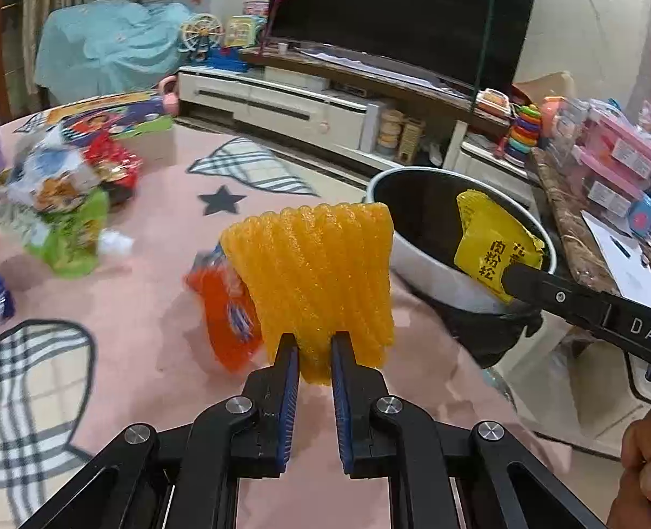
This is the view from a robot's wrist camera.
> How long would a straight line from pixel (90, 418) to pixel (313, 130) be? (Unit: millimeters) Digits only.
1438
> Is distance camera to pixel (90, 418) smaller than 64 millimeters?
no
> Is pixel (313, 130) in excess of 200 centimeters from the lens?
no
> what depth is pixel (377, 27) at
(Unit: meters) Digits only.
1.169
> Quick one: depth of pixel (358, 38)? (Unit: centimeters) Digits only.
124.0
